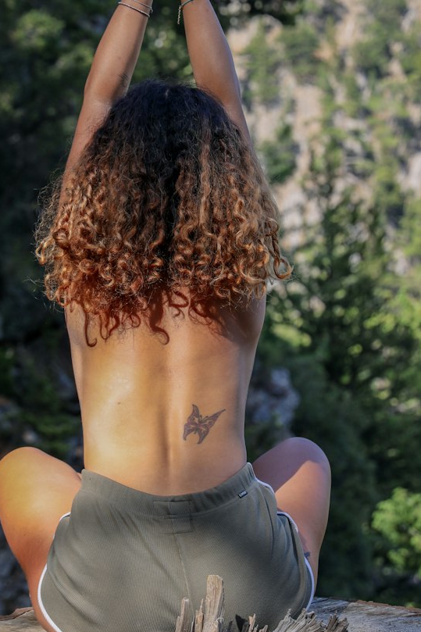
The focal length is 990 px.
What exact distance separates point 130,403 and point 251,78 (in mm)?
74559

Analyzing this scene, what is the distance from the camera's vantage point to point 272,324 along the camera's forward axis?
14.6 meters

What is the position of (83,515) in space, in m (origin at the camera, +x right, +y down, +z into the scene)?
(-0.25, 0.39, 1.98)

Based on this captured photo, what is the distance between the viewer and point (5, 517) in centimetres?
222

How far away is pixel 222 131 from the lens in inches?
81.9

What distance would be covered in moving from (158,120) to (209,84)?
0.30m

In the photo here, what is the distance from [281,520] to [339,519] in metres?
11.4

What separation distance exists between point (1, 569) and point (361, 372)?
10856 mm

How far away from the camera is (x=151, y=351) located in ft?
6.68

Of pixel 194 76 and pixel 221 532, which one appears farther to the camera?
pixel 194 76

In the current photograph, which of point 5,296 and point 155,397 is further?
point 5,296

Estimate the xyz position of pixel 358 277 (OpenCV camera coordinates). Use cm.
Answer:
(254, -66, 1717)

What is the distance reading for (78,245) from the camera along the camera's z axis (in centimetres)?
202

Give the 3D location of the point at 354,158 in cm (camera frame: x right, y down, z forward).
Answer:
(1125, -1231, 7764)

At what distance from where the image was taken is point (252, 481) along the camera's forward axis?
2073mm

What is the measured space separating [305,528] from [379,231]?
17151 mm

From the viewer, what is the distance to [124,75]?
2.26 metres

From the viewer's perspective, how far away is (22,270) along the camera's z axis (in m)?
8.63

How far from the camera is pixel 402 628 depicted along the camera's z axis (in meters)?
2.17

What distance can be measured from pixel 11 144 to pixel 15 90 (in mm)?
496

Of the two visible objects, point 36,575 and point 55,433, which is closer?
point 36,575

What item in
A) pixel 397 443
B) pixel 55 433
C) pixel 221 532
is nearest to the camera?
pixel 221 532

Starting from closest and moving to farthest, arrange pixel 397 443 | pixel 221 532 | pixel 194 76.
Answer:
1. pixel 221 532
2. pixel 194 76
3. pixel 397 443
